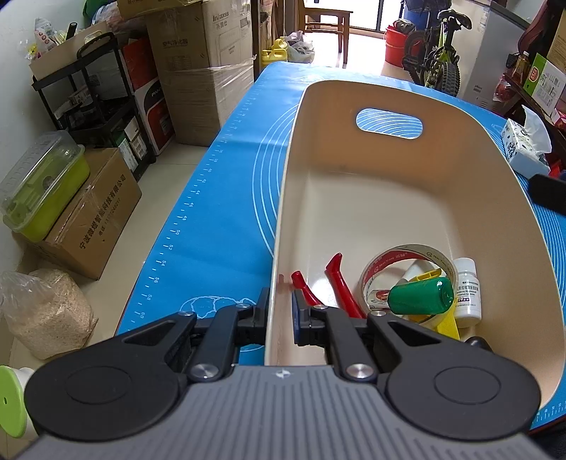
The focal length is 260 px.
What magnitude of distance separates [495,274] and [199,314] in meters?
0.271

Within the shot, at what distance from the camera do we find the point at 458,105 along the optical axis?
1.517ft

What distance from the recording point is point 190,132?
1.000 metres

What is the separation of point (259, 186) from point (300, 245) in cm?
9.5

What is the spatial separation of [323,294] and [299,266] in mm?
34

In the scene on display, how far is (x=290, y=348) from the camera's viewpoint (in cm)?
17.9

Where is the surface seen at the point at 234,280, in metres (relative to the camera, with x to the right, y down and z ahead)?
(-0.046, 0.045, 0.238)

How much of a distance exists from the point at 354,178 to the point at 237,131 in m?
0.186

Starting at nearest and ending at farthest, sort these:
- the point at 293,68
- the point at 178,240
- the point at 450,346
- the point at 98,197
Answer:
1. the point at 450,346
2. the point at 178,240
3. the point at 293,68
4. the point at 98,197

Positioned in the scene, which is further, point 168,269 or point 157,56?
point 157,56

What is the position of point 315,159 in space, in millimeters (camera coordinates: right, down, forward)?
(36, -83, 299)

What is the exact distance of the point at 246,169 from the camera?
0.322m

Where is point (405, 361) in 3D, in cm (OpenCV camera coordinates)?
(3.2, 3.4, 5.8)

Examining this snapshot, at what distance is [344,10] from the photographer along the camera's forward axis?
1.265m

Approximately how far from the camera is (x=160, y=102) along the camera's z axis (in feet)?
2.933

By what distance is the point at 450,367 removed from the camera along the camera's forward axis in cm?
5.2

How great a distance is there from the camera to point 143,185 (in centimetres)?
92.7

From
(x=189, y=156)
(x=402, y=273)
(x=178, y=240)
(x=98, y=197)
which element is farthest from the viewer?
(x=189, y=156)

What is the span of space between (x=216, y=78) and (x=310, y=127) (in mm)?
724

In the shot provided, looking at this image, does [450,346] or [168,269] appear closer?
[450,346]

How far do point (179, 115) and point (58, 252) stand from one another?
27.19 inches

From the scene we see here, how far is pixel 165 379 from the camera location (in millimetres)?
52

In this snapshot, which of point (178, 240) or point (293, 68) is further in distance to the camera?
point (293, 68)
